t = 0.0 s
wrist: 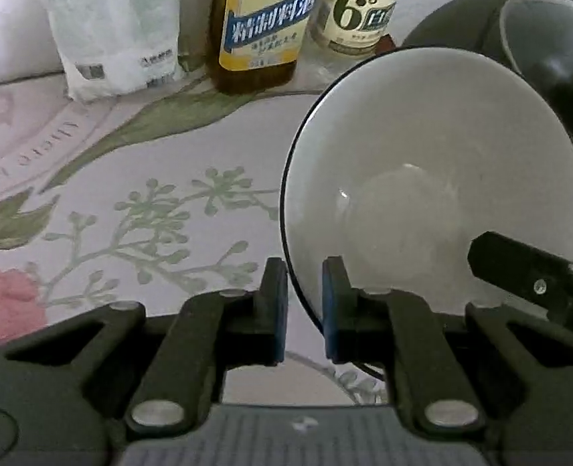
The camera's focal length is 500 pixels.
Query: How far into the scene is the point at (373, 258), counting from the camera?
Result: About 18.5 cm
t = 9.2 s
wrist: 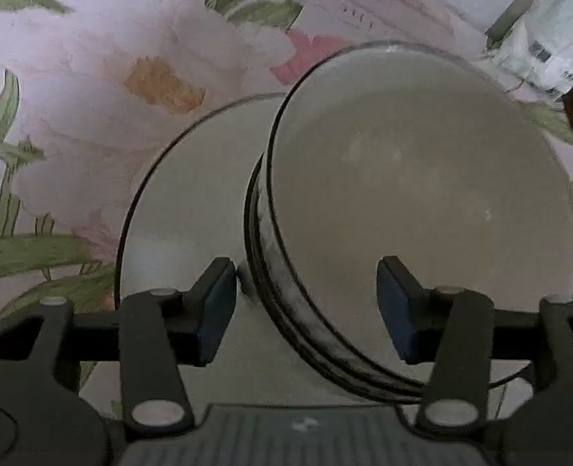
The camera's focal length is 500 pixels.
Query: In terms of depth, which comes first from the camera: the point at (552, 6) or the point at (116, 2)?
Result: The point at (116, 2)
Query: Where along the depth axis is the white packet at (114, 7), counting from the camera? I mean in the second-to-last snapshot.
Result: About 32.8 cm
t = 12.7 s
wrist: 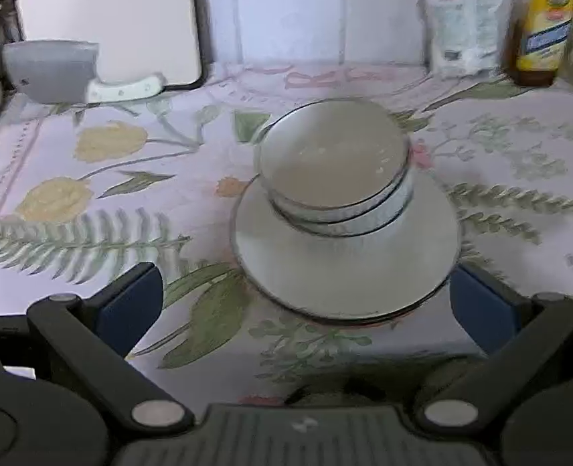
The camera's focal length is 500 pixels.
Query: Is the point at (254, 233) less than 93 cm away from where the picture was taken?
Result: Yes
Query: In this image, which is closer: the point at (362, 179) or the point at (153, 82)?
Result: The point at (362, 179)
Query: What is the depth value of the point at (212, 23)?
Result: About 67.5 cm
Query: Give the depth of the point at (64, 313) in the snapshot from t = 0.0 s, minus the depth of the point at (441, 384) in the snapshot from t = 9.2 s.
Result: 25.0 cm
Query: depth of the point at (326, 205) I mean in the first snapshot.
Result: About 17.7 cm
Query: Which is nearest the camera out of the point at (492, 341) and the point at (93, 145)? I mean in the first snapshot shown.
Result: The point at (492, 341)
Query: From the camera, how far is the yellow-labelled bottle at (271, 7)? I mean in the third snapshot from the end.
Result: About 34.9 cm
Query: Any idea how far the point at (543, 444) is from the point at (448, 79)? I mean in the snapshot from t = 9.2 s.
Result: About 14.6 cm
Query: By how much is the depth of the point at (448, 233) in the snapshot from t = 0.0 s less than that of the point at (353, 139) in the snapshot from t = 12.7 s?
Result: 20.6 cm
